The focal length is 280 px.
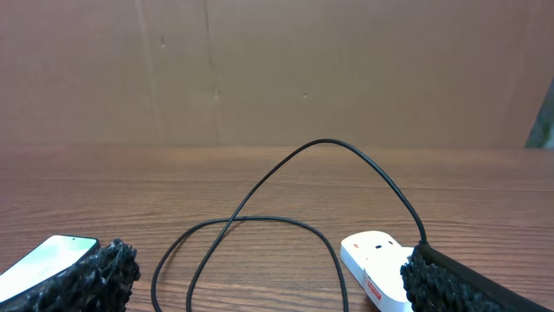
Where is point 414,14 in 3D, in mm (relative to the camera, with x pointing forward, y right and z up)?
(508, 254, 256)

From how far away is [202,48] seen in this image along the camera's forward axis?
569mm

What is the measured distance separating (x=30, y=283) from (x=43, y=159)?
0.414 metres

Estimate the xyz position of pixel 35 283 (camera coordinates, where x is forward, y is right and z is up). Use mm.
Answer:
(302, -259, -140)

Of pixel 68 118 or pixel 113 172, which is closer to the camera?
pixel 113 172

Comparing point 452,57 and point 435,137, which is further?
point 435,137

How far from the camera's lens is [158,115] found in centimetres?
63.8

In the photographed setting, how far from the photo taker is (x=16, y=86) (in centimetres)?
64.1

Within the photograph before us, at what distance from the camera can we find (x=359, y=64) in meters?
0.553

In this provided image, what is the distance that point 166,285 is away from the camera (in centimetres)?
30.6

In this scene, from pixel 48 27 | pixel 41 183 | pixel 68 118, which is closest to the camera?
pixel 41 183

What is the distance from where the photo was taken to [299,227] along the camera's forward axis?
1.263 ft

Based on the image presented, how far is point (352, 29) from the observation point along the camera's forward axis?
20.78 inches

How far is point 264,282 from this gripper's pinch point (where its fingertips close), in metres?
0.236

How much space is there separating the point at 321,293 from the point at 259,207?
6.63 inches

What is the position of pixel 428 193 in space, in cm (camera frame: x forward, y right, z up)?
(44.6, 24.6, -6.2)

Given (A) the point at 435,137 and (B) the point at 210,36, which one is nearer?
(B) the point at 210,36

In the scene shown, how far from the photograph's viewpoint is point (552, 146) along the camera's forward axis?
1.926ft

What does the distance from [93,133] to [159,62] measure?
0.844ft

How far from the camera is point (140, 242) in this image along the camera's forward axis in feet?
1.208

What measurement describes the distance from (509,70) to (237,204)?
56.8cm

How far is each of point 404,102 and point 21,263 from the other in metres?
0.661

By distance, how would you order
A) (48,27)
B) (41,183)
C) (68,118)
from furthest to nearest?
(68,118)
(48,27)
(41,183)

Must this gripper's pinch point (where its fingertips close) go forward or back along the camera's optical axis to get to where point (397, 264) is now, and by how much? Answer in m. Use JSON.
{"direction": "forward", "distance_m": 0.158}

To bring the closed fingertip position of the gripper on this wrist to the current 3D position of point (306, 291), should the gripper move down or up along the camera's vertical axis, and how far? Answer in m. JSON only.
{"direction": "down", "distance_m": 0.109}

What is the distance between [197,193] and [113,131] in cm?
34.2

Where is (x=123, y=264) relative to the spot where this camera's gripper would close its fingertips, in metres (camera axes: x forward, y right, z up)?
(-0.008, -0.047, 0.000)
